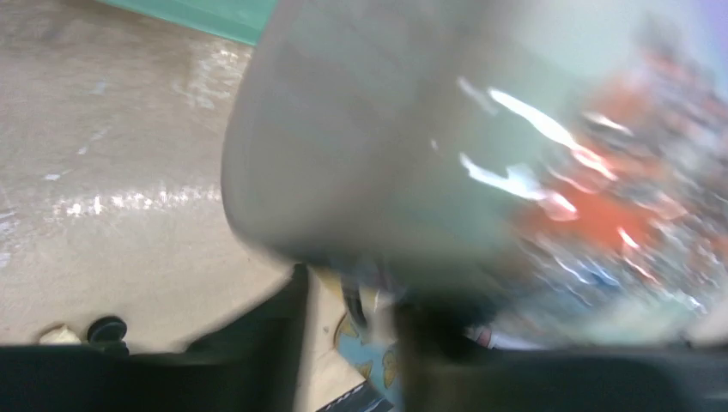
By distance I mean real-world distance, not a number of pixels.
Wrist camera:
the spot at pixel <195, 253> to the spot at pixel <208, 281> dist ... 3.0 centimeters.
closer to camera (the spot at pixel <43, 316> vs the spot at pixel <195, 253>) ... The spot at pixel <43, 316>.
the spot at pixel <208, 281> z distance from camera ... 28.2 centimeters.
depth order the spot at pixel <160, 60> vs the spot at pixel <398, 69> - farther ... The spot at pixel <160, 60>.
